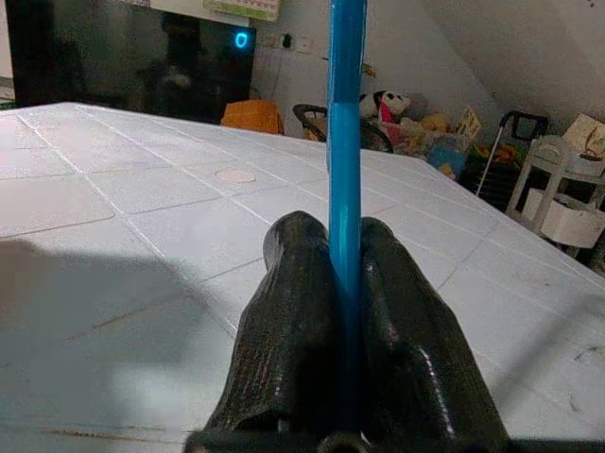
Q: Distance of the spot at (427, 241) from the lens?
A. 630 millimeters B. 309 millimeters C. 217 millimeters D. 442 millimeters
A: D.
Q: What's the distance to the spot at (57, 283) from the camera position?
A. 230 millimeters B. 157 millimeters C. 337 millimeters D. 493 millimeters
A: A.
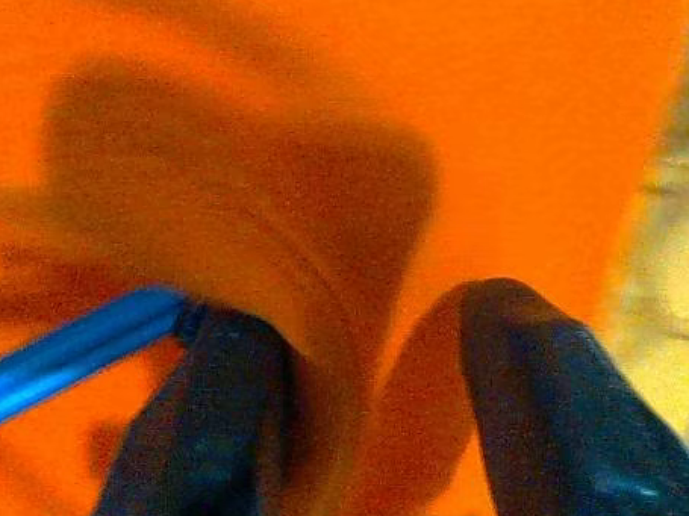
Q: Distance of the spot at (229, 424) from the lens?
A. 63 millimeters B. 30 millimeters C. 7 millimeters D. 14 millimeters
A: A.
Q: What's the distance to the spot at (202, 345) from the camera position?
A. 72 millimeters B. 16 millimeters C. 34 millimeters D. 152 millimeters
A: A.
